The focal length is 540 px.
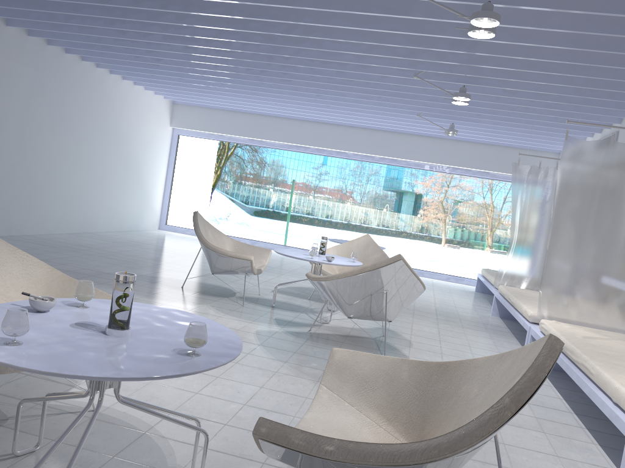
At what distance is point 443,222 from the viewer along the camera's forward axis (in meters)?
11.1

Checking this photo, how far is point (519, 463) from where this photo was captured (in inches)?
96.5

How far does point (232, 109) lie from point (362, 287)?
7032 mm

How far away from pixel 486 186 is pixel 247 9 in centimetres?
763

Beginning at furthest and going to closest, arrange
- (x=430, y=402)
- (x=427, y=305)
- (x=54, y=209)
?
(x=54, y=209) → (x=427, y=305) → (x=430, y=402)

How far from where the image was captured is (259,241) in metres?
10.2

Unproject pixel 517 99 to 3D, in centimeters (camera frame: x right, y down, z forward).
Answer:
(231, -151, 609)

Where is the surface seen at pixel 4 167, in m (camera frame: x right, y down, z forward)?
(-3.72, -0.81, 6.53)

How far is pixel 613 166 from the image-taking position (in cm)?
425

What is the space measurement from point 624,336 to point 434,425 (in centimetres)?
285

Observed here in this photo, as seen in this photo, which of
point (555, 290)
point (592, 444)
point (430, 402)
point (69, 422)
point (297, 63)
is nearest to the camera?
point (430, 402)

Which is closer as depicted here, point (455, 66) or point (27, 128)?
point (455, 66)

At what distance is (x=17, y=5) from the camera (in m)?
5.36

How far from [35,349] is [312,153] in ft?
28.8

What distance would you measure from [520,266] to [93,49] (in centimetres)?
590

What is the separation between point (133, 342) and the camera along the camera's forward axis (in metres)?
1.58

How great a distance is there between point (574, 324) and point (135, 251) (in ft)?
17.3

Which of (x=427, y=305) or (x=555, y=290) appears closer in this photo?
(x=555, y=290)

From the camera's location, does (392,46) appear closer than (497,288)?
Yes

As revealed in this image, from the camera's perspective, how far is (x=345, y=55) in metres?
5.42

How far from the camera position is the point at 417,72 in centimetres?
562

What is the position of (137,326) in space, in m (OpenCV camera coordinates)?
(-0.57, 0.30, 1.75)

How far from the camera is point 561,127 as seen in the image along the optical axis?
6.98 meters
